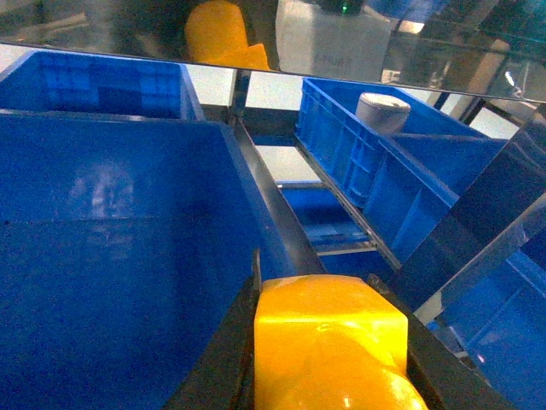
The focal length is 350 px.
Q1. Has the spot at (135, 184) got more than 9 inches of space between it and the camera? Return a boolean.
A1. True

Q2. How much distance separates the camera from the spot at (508, 270)?
A2. 16.0 inches from the camera.

Q3. Estimate depth: the spot at (102, 97).
A3. Roughly 32.5 inches from the viewpoint.

Q4. At what distance from the camera does the spot at (291, 145) appear?
A4. About 41.9 inches from the camera.

Q5. Camera-to-spot at (121, 300) range?
A5. Around 17.3 inches.

Q6. Could you work out the distance between the spot at (291, 145) and the spot at (102, 97)?
A6. Around 20.7 inches, point to point.

Q7. depth of the spot at (279, 293)
A7. It's about 3.3 inches away.

Q8. What's the z-distance of the spot at (415, 232) from the camera?
A8. I'd estimate 22.0 inches.

